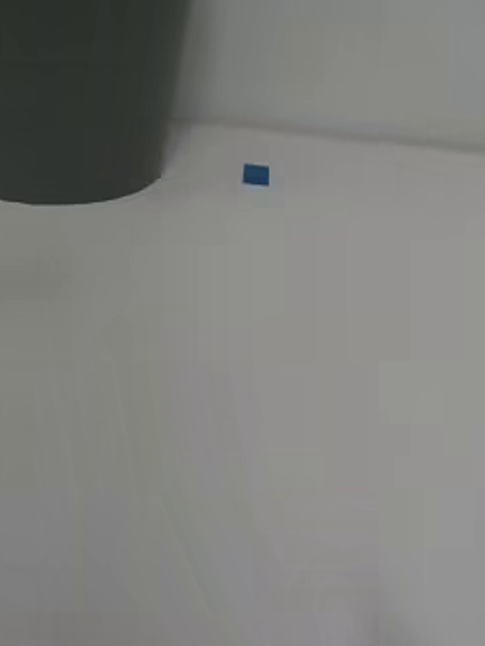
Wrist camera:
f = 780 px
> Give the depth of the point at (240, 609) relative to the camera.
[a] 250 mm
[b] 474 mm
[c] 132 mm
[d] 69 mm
a
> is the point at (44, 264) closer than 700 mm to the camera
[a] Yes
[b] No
a
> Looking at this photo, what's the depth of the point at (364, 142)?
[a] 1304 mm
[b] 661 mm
b
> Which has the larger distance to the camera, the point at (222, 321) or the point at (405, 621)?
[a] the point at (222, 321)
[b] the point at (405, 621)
a
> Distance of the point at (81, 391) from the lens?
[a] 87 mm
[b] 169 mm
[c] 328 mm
c
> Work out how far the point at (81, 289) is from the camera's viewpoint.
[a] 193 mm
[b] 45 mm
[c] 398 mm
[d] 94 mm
c
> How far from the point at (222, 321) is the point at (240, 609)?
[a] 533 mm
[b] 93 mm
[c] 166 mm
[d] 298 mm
c
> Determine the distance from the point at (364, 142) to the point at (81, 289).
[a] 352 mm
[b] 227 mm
a
